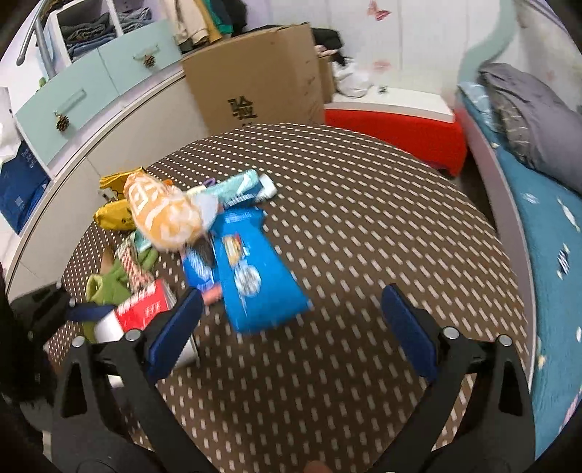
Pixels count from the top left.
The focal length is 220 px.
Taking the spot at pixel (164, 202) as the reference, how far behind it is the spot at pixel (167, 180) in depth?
approx. 11.5 cm
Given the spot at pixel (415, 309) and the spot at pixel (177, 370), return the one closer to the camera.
the spot at pixel (415, 309)
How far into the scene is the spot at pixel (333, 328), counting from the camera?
approx. 13.0 cm
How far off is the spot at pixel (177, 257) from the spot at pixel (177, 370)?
approx. 10.3 cm
